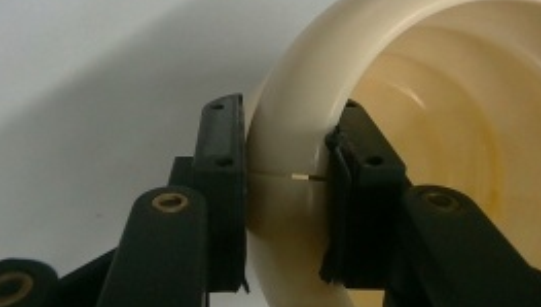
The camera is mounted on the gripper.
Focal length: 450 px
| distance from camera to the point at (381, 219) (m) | 0.07 |
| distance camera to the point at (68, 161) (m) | 0.19 |
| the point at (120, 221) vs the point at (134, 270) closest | point at (134, 270) |
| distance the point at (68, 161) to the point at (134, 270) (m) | 0.15 |
